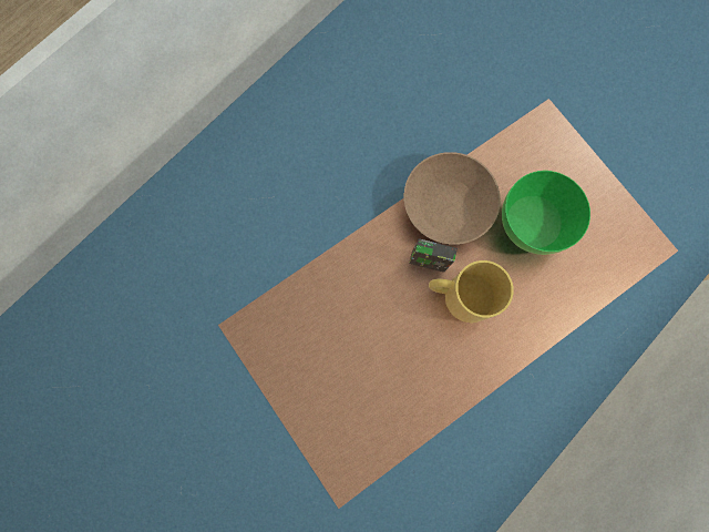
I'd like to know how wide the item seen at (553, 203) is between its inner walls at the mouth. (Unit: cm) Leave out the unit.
11
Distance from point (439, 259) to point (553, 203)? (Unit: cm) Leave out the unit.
20
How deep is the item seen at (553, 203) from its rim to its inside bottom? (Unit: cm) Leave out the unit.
5
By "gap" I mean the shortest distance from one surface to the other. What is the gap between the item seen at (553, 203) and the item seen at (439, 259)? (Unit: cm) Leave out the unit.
8
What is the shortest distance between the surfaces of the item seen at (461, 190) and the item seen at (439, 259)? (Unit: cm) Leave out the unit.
1
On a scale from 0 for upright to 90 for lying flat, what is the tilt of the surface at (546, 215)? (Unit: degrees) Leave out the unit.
90
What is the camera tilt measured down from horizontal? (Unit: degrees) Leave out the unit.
78
